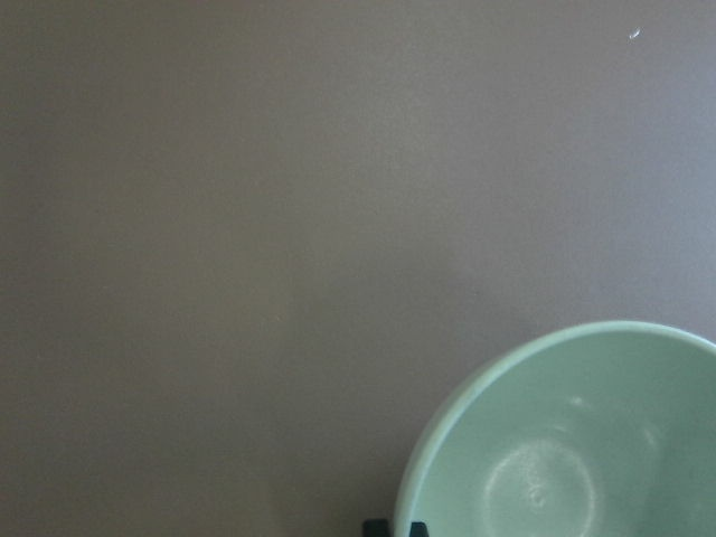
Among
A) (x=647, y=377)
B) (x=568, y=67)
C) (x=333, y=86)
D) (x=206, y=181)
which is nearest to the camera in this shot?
(x=647, y=377)

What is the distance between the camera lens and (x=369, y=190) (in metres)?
0.236

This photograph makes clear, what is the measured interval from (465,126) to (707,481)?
0.583 feet

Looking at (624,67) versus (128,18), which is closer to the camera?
(128,18)

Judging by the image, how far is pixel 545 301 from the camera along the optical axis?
240 millimetres

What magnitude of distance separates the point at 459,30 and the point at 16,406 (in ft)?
0.850

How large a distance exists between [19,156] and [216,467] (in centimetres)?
14.6

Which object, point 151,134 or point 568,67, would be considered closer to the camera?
point 151,134

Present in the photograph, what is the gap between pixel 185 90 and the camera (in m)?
0.229

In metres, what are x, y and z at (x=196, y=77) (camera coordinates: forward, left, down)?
(0.232, 0.072, -0.086)

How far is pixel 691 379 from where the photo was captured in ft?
0.591

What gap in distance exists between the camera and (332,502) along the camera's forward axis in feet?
0.658

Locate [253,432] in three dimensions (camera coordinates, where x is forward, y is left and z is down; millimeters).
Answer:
(201, 41, 62)

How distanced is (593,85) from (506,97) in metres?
0.054

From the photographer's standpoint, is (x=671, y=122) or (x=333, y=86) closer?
(x=333, y=86)

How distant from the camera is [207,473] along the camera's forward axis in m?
0.194

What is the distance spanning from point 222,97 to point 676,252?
9.19 inches

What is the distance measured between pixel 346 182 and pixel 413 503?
13.4 centimetres

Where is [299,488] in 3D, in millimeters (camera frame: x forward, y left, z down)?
(199, 23, 83)

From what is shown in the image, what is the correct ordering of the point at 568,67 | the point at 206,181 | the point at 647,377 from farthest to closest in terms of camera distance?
1. the point at 568,67
2. the point at 206,181
3. the point at 647,377

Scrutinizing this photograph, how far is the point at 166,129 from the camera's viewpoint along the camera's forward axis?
0.223 meters

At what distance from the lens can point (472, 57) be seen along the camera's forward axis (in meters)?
0.265

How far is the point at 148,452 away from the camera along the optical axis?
19.2 cm
